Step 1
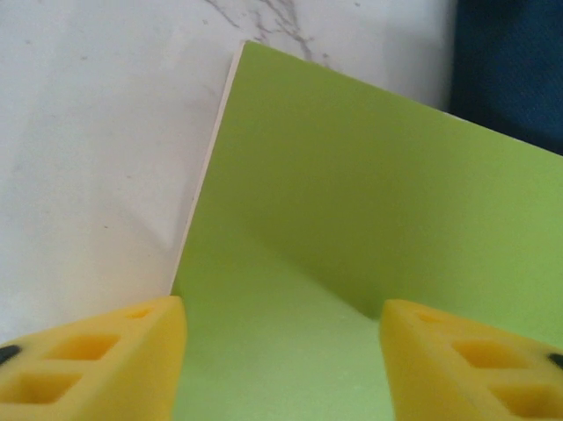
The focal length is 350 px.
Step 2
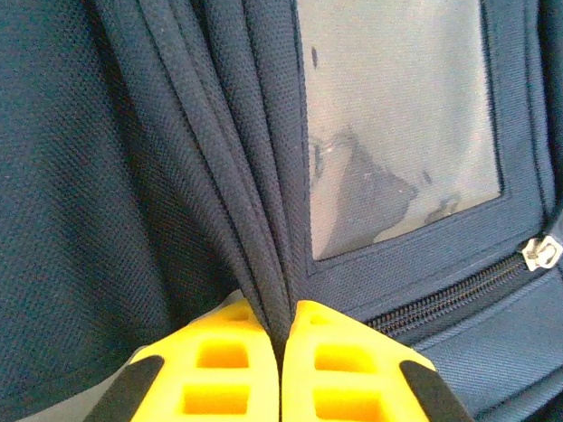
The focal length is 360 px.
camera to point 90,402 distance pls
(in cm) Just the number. 9.5
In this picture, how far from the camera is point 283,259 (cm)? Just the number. 7.6
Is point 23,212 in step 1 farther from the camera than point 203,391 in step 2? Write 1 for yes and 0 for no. 1
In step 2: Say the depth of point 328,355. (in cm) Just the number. 7.1
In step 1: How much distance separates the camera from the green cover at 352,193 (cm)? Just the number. 9.0
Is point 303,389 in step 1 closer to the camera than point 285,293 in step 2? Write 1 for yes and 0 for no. 0
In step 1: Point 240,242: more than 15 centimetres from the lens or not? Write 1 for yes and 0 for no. 0
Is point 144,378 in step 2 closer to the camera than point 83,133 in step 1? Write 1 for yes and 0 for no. 1
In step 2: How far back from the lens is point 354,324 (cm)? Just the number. 7.7
